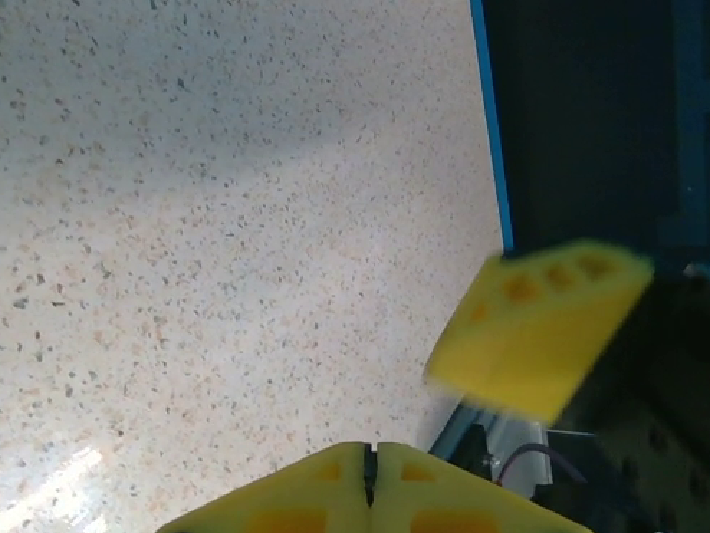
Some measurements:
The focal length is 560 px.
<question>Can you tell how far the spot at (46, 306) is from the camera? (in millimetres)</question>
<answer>It's 186mm away.</answer>
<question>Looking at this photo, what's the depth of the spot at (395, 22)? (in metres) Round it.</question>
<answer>The camera is 0.40m from the spot at (395, 22).</answer>
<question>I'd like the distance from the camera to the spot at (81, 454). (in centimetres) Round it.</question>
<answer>Approximately 19cm.</answer>
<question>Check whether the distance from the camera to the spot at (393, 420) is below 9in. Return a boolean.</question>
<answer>False</answer>
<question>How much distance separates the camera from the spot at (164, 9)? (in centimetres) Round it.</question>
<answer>It's about 23cm away.</answer>
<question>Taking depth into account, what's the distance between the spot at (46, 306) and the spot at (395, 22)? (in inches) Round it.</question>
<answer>About 12in, straight-line.</answer>
